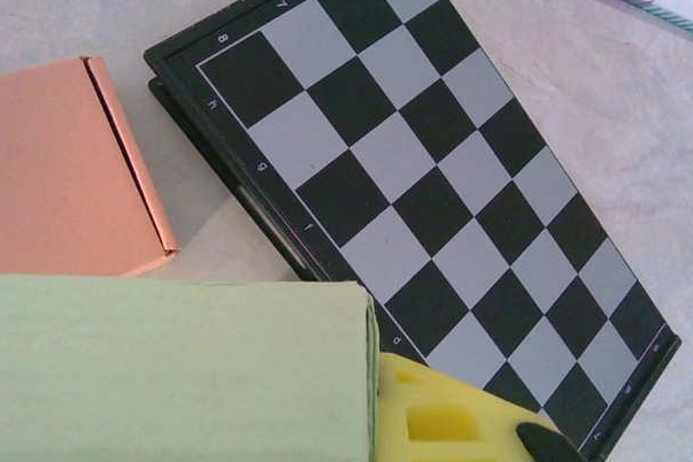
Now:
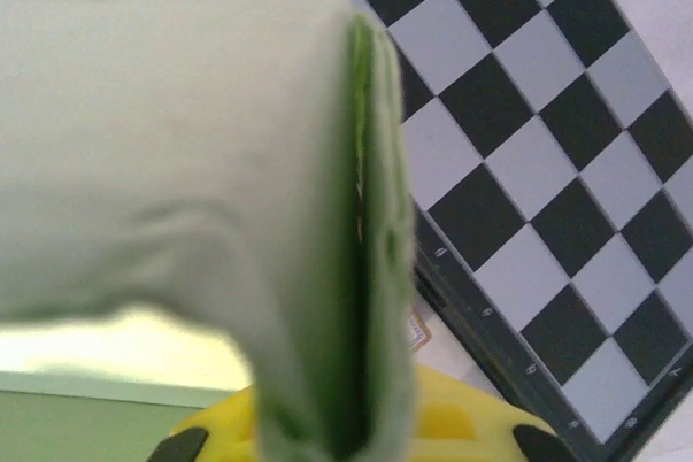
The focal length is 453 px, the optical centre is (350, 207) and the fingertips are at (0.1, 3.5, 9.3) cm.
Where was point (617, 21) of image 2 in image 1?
[536, 138]
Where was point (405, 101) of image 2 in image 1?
[365, 210]
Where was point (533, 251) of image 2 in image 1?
[475, 335]
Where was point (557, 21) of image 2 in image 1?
[488, 139]
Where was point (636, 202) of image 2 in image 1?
[556, 289]
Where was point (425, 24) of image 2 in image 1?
[381, 144]
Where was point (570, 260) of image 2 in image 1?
[506, 342]
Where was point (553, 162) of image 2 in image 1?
[488, 258]
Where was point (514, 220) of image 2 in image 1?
[458, 309]
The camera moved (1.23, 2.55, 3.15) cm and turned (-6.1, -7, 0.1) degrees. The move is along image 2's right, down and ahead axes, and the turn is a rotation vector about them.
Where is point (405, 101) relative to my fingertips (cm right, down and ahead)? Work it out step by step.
Same point in image 1: (365, 210)
Lens distortion: small
Without the rotation = (365, 210) rotated by (6.1, 7, -0.1) degrees = (421, 161)
Parallax in y = 161 - 101 = 60 px
Pixels from centre = 161 - 207 = -46 px
Depth = (focal length * move down - pixels from centre * move ahead) / parallax = (453 * 2.55 - (-46) * 3.15) / 60 = (1155.15 - (-144.9)) / 60 = 1300.05 / 60 = 21.7 cm
Right of the camera = (x - centre x) * depth / focal length = (405 - 350) * 21.7 / 453 = 2.6 cm
Down from the camera = (y - centre y) * depth / focal length = (101 - 207) * 21.7 / 453 = -5.1 cm
Offset = (right, down, depth) - fingertips = (2.6, -5.1, 21.7) - (0.1, 3.5, 9.3) = (2.5, -8.6, 12.4) cm
Between the fingers? no
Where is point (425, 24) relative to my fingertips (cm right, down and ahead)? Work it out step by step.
Same point in image 1: (381, 144)
Lens distortion: small
Without the rotation = (381, 144) rotated by (6.1, 7, -0.1) degrees = (439, 92)
Parallax in y = 92 - 24 = 68 px
Pixels from centre = 92 - 207 = -115 px
Depth = (focal length * move down - pixels from centre * move ahead) / parallax = (453 * 2.55 - (-115) * 3.15) / 68 = (1155.15 - (-362.25)) / 68 = 1517.4 / 68 = 22.3 cm
Right of the camera = (x - centre x) * depth / focal length = (425 - 350) * 22.3 / 453 = 3.7 cm
Down from the camera = (y - centre y) * depth / focal length = (24 - 207) * 22.3 / 453 = -9.0 cm
Offset = (right, down, depth) - fingertips = (3.7, -9.0, 22.3) - (0.1, 3.5, 9.3) = (3.6, -12.5, 13.0) cm
Between the fingers? no
